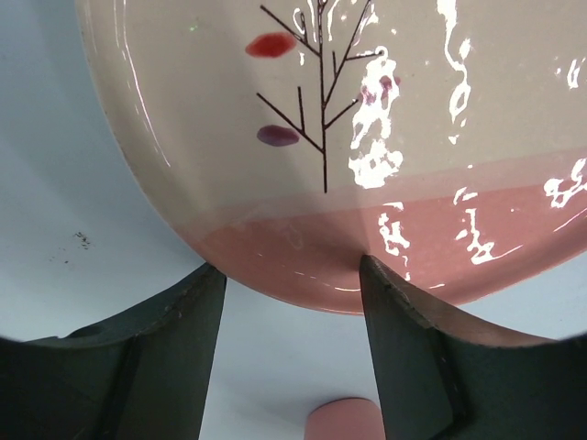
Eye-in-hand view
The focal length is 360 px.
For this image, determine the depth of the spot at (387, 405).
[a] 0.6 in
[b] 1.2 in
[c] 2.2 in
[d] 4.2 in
[d] 4.2 in
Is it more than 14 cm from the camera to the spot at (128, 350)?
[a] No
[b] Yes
[a] No
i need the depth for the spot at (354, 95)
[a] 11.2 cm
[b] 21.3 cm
[a] 11.2 cm
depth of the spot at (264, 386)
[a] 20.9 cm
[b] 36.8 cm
[a] 20.9 cm
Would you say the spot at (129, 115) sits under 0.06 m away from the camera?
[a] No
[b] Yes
[a] No
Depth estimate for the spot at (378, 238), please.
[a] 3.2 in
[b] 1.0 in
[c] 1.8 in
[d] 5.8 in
[d] 5.8 in
